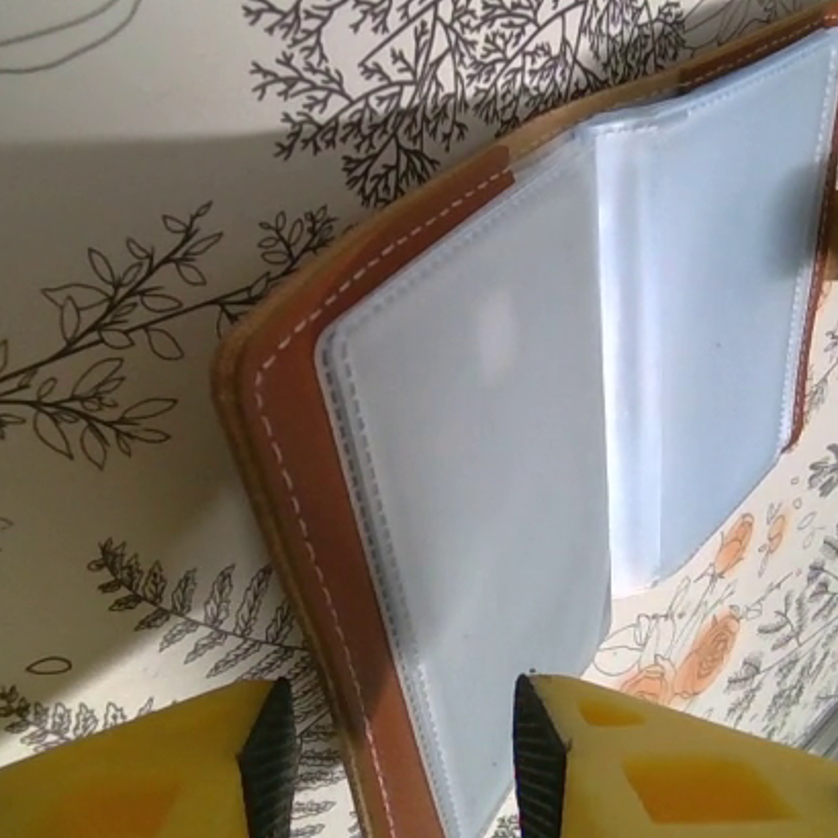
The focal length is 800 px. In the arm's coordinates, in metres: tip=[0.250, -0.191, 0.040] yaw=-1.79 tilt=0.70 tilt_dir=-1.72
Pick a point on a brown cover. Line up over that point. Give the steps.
Brown cover: at (266, 379)
Where the gripper would land: (365, 679)
Gap right in the image ≈ -0.011 m
Gap up in the image ≈ 0.043 m
Image right, in the arm's axes = (cos(yaw), sin(yaw)) = (cos(-1.79), sin(-1.79)) = (-0.217, -0.976)
Image up, in the arm's axes = (-sin(yaw), cos(yaw)) = (0.976, -0.217)
Move = gap right * image right + gap up * image up = -0.011 * (-0.217, -0.976) + 0.043 * (0.976, -0.217) = (0.044, 0.001) m
Target = tip + move = (0.250, -0.191) + (0.044, 0.001) = (0.294, -0.190) m
Length of the move = sqrt(0.044^2 + 0.001^2) = 0.044 m
Already lined up (within 0.02 m)? 0.044 >= 0.02, so no
